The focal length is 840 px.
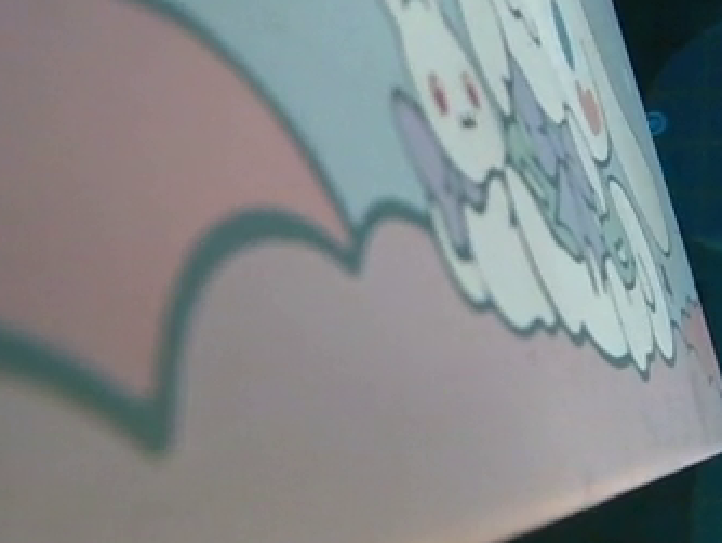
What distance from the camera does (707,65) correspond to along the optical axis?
0.64 m

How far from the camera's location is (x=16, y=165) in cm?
3.2

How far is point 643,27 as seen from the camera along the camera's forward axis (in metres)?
0.66

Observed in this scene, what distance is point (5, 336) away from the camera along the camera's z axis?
0.03 meters
